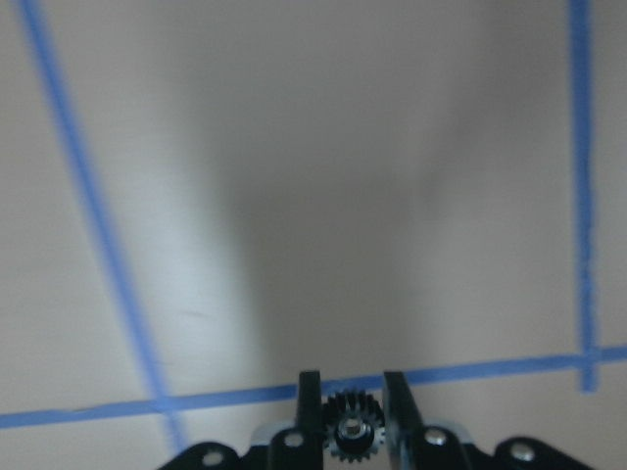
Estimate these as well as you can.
1. Less than 60 cm between the lens and point (25, 259)?
yes
2. What is the distance between the camera and point (259, 368) in cm?
~25.9 cm
3. Which is the far one, point (376, 323) or point (363, 456)?
point (376, 323)
4. What's the camera depth reading for point (353, 235) in cm?
~23.5 cm
5. What distance separates point (577, 65) from the camera in cm?
~20.8 cm
